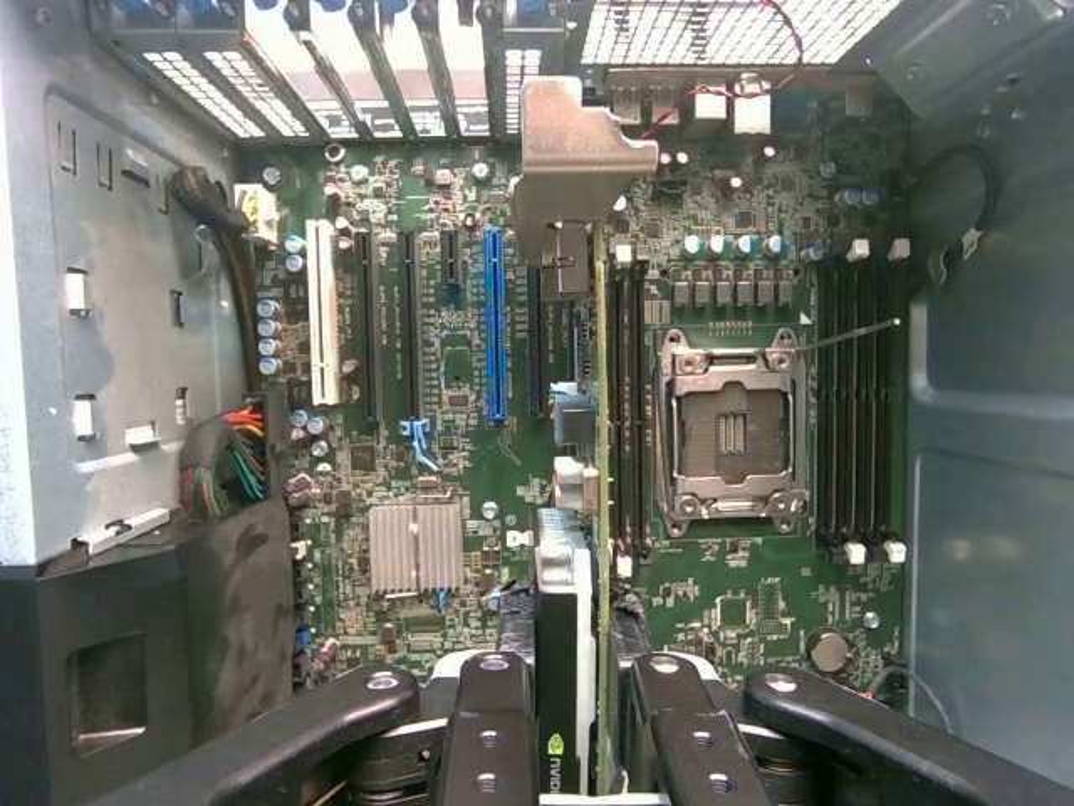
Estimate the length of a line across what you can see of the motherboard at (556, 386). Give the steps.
Real size: about 30.5 cm
Edge pixels: (286, 384), (903, 389)
Apparent size = sqrt((903 - 286)^2 + (389 - 384)^2) = 617 px
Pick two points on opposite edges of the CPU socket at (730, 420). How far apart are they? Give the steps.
Real size: about 8.3 cm
Edge pixels: (729, 350), (733, 518)
Apparent size = sqrt((733 - 729)^2 + (518 - 350)^2) = 168 px
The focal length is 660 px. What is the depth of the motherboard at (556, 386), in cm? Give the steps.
Depth = focal length * real size / apparent size = 660 * 30.5 / 617 = 32.6 cm
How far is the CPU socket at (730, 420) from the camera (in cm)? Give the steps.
Depth = focal length * real size / apparent size = 660 * 8.3 / 168 = 32.6 cm
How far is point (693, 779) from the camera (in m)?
0.07
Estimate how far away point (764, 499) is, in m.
0.33
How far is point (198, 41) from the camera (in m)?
0.21
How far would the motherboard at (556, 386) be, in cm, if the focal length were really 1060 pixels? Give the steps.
Depth = focal length * real size / apparent size = 1060 * 30.5 / 617 = 52.4 cm
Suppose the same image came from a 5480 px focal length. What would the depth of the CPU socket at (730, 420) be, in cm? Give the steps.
Depth = focal length * real size / apparent size = 5480 * 8.3 / 168 = 270.7 cm
